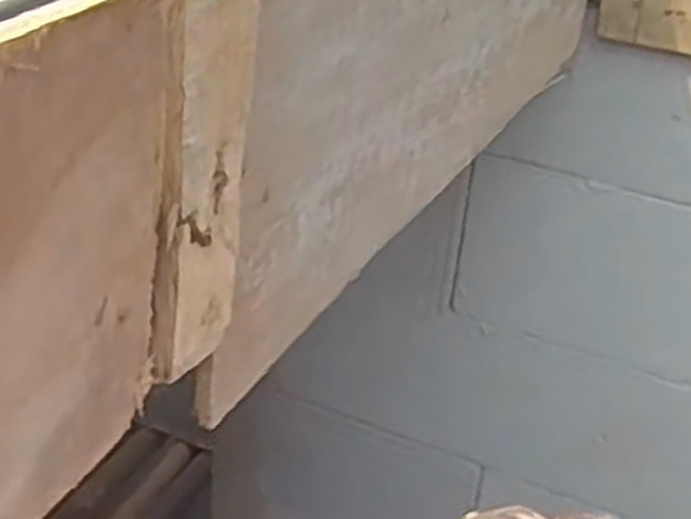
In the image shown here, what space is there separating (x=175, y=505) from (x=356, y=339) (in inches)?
32.78

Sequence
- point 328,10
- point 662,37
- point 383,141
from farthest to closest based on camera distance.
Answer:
1. point 662,37
2. point 383,141
3. point 328,10

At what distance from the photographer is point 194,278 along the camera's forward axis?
33.5 centimetres

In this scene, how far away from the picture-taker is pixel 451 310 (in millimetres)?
1130

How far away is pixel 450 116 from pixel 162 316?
0.30m

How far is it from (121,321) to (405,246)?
0.83 meters

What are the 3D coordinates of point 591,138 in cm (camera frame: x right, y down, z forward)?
(24.2, -12.0, 98.3)

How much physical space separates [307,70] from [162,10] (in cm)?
11.4

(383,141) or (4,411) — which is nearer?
(4,411)

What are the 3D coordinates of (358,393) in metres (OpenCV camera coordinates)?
(0.017, 0.172, 1.292)

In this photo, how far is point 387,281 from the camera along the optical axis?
3.876 ft

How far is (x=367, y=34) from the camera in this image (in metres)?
0.43

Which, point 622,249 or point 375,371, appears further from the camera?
point 375,371

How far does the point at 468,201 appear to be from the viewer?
106.8 cm

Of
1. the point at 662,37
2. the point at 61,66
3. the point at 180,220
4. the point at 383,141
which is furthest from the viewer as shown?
the point at 662,37

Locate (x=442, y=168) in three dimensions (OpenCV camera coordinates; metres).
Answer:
(0.059, -0.056, 0.612)

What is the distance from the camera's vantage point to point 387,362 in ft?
4.07

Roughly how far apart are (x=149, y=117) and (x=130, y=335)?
0.253 ft

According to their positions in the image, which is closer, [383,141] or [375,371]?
[383,141]

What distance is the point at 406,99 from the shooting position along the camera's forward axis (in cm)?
50.9

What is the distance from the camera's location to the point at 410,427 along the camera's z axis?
1.26 meters

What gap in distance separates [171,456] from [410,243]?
3.227 feet

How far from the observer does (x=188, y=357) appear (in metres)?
0.35
